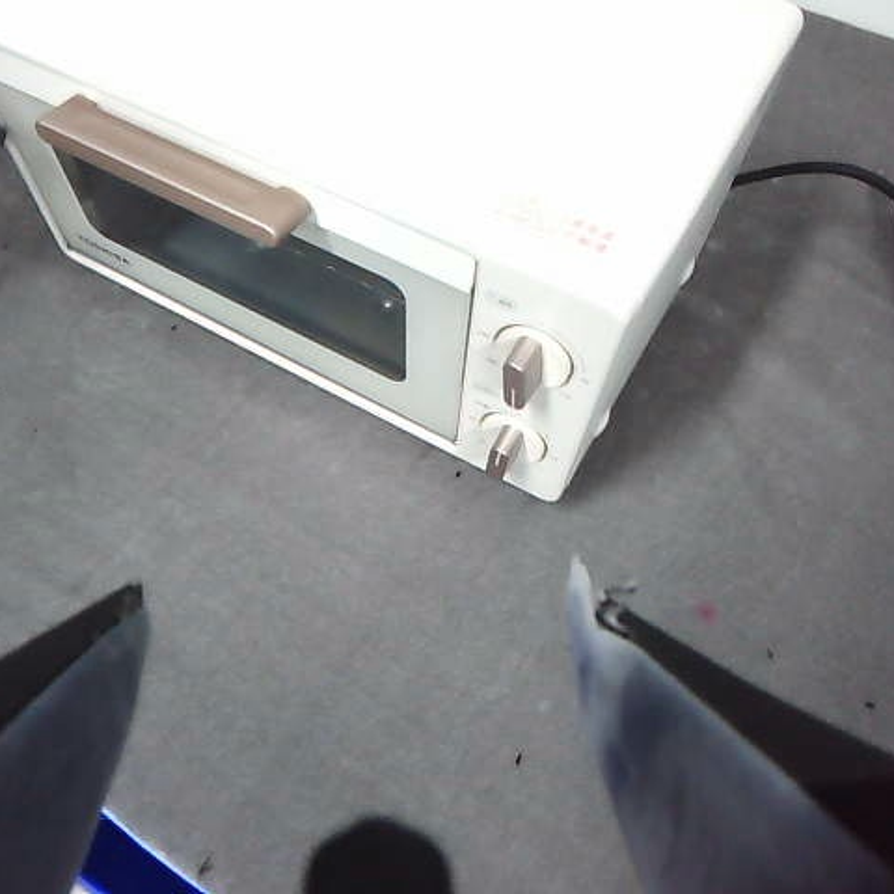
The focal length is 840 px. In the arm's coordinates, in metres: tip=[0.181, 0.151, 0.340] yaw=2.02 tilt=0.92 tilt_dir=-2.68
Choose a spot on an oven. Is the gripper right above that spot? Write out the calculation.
Oven: pixel (500, 168)
Where the gripper would land: (357, 846)
Gap right in the image ≈ 0.053 m
Gap up in the image ≈ 0.231 m
Image right, in the arm's axes = (cos(yaw), sin(yaw)) = (cos(2.02), sin(2.02)) = (-0.434, 0.901)
Image up, in the arm's axes = (-sin(yaw), cos(yaw)) = (-0.901, -0.434)
Move = gap right · image right + gap up · image up = 0.053 · (-0.434, 0.901) + 0.231 · (-0.901, -0.434) = (-0.231, -0.053) m
New position = tip + move = (0.181, 0.151) + (-0.231, -0.053) = (-0.050, 0.098) m
Distance to move = √((-0.231)² + (-0.053)²) = 0.237 m
Lined up (within 0.02 m)? 0.237 ≥ 0.02, so no
